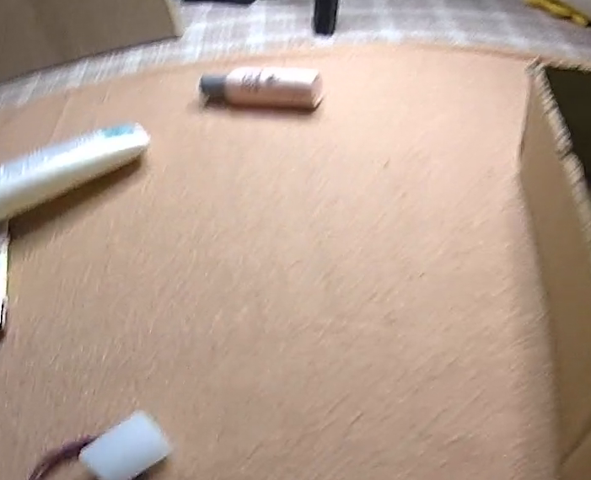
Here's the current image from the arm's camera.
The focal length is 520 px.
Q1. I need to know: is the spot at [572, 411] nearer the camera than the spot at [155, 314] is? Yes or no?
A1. yes

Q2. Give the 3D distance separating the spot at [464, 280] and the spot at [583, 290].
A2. 6.7 cm

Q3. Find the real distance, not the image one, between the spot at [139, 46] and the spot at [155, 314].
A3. 27.4 cm

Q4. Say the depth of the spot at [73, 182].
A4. 27.0 cm

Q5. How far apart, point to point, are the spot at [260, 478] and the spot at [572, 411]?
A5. 11.7 cm

